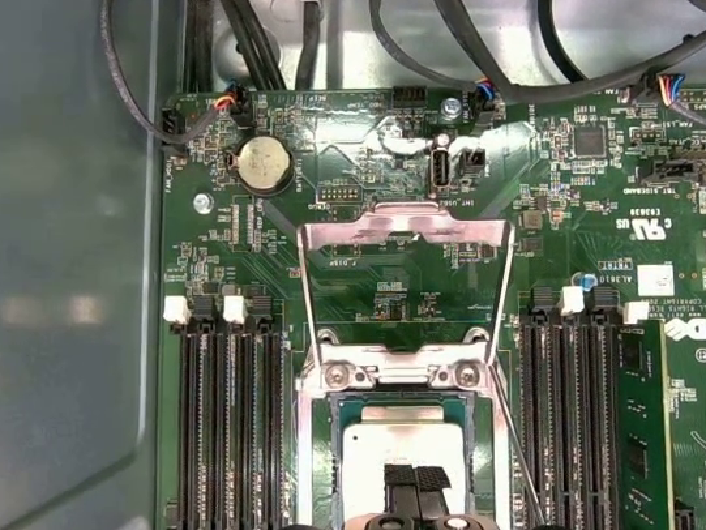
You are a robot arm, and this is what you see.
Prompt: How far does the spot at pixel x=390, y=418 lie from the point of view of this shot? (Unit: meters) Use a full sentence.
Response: In this image, the depth of the spot at pixel x=390, y=418 is roughly 0.180 meters.

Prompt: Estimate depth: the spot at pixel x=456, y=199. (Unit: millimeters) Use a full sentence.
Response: Seen from the camera, the spot at pixel x=456, y=199 lies at a depth of 193 millimeters.

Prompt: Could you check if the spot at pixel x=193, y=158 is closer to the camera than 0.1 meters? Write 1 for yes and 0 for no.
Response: 0

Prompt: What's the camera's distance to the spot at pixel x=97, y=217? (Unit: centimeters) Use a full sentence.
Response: From the lens, the spot at pixel x=97, y=217 is about 16.2 centimeters away.

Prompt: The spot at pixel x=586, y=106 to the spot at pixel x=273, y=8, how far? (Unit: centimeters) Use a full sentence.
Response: The segment joining the spot at pixel x=586, y=106 and the spot at pixel x=273, y=8 has a length of 13.7 centimeters.

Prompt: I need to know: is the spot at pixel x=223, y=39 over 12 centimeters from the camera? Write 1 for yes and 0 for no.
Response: 1

